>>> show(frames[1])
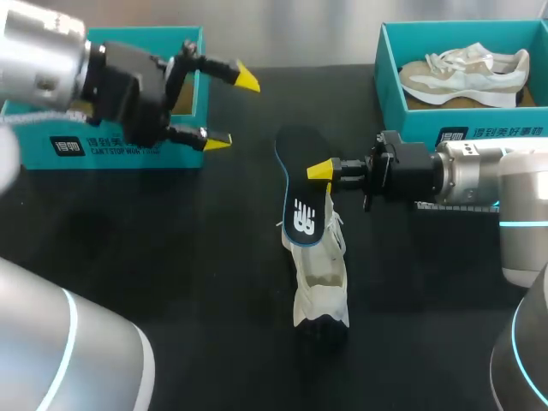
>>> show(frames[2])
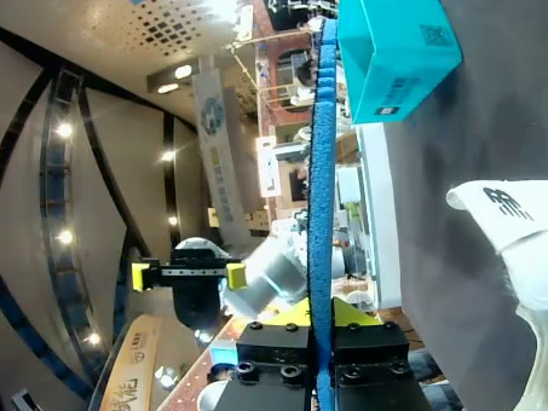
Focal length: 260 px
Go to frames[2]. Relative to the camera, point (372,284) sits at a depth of 1.29 metres.
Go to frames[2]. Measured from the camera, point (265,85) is 6.26 metres away.
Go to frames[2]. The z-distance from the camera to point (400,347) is 0.07 metres.
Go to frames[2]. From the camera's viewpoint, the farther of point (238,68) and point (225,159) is point (225,159).
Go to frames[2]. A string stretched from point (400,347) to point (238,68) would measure 7.23 metres.
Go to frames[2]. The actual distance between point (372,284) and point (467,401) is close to 1.04 metres.
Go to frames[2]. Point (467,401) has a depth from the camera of 0.27 metres.
